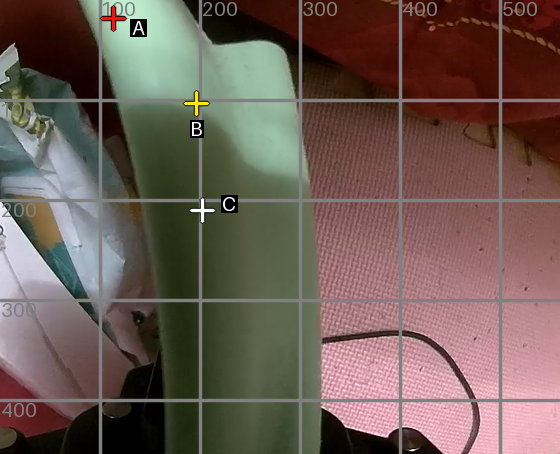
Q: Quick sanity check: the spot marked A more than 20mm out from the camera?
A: Yes
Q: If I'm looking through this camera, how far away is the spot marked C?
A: Roughly 51mm
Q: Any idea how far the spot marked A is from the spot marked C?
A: Roughly 33mm
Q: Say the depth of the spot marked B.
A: Roughly 51mm
